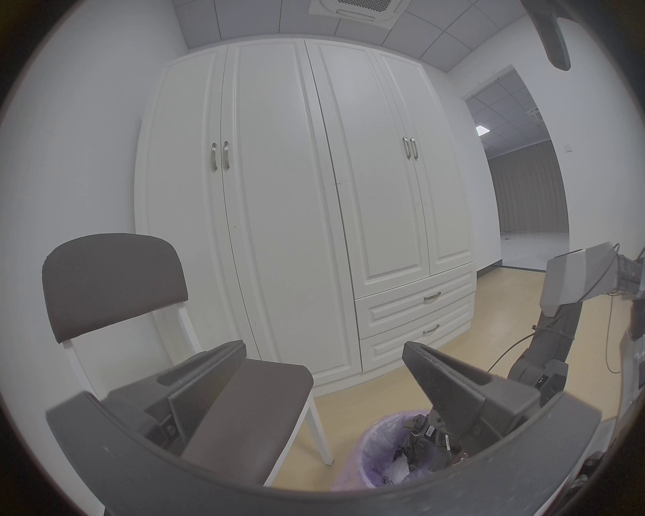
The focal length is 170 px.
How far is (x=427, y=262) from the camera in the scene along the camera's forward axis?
728 mm

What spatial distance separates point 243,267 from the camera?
0.563 m

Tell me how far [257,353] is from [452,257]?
3.273 feet

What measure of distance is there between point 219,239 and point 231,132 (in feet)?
1.319

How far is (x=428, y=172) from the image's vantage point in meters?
0.700

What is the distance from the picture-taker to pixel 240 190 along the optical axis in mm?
541

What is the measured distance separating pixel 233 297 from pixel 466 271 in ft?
3.714

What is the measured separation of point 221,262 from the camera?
1.788ft

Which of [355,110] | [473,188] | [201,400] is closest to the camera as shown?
[201,400]

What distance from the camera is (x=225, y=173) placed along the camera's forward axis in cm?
52.4

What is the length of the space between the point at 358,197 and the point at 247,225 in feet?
1.362

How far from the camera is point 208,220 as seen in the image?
20.65 inches

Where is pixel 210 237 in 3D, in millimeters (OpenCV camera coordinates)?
(-380, -73, 531)

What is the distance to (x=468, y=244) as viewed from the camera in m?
0.792

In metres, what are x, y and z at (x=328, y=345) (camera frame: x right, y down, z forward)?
(0.024, 0.347, 0.650)

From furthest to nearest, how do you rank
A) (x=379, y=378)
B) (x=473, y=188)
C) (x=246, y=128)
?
(x=473, y=188) > (x=379, y=378) > (x=246, y=128)

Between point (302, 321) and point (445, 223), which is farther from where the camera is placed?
point (445, 223)

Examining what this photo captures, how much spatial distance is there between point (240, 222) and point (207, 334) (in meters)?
0.434

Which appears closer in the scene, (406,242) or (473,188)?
(406,242)

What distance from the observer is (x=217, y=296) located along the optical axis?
1.802ft

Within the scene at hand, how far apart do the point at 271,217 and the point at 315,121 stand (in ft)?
1.391

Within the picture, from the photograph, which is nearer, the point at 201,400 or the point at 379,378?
the point at 201,400

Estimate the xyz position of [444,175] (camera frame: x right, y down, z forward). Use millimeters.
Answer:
(626, -422, 725)
